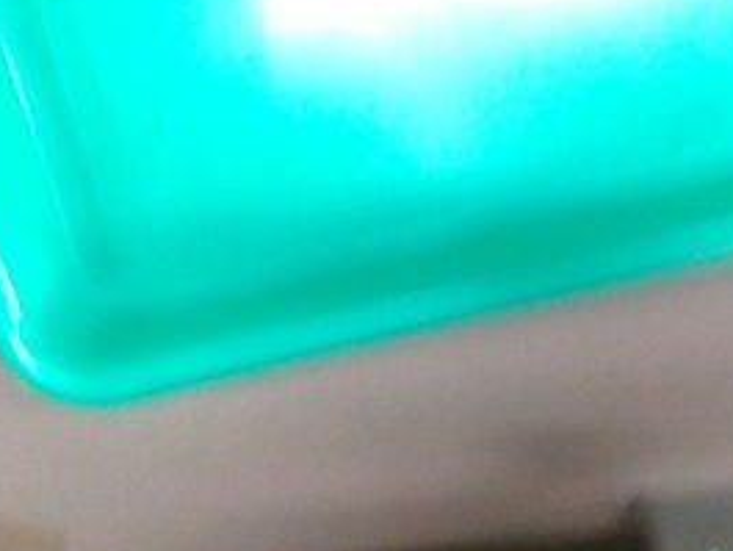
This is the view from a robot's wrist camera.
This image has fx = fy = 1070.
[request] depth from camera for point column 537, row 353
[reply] Its depth is about 11.6 inches.
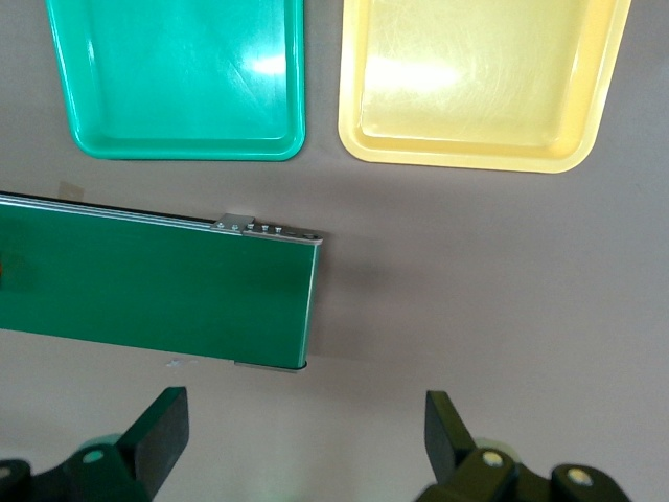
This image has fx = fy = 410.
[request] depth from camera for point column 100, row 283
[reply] Its depth is about 17.2 inches.
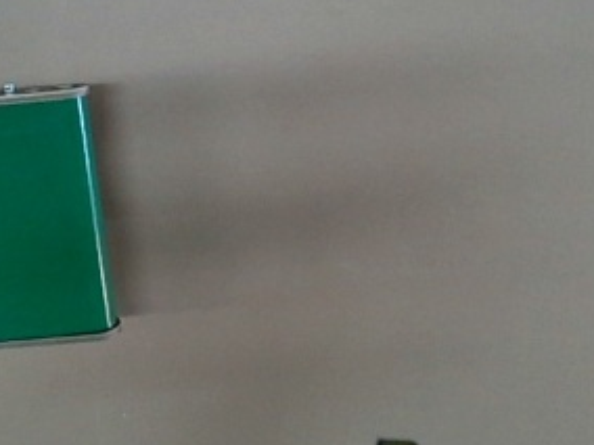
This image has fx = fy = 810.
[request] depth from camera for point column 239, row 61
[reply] Its depth is about 20.8 inches.
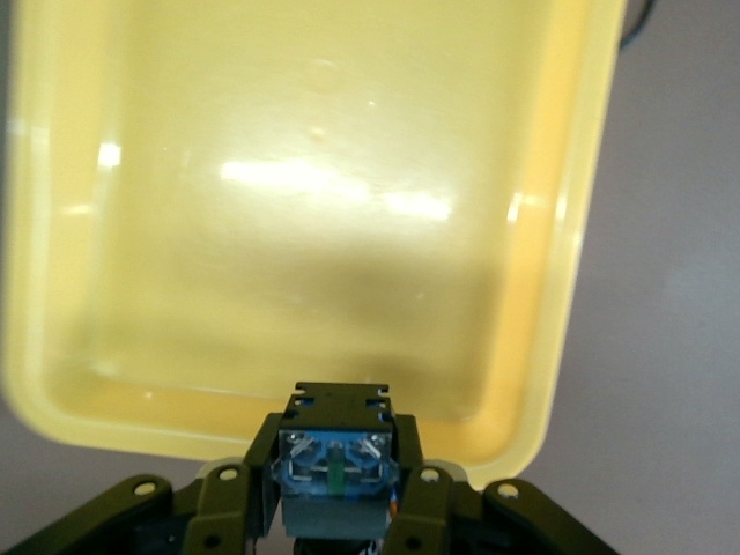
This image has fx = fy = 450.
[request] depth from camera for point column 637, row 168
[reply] Its depth is about 9.3 inches.
